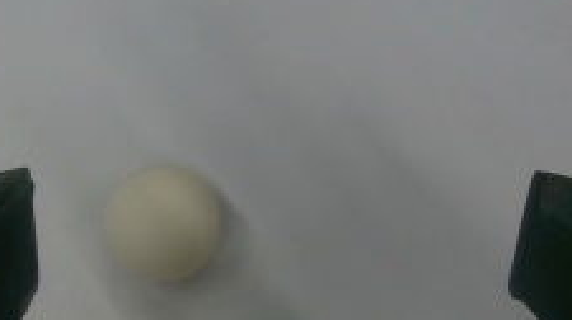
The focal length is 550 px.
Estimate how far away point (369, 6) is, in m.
0.26
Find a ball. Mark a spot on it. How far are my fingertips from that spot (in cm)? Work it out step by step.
Where the fingertips would meet: at (261, 199), depth ≈ 11.2 cm
Ball: at (163, 222), depth ≈ 17.5 cm
Forward = object depth − fingertip depth = 17.5 − 11.2 = 6.3 cm
Right of the fingertips ≈ -2.6 cm
Down from the fingertips ≈ 1.1 cm
Distance = √(forward² + right² + down²) = √(6.3² + (-2.6)² + 1.1²) = 6.9 cm
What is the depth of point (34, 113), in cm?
22.9
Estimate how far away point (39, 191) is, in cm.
21.6
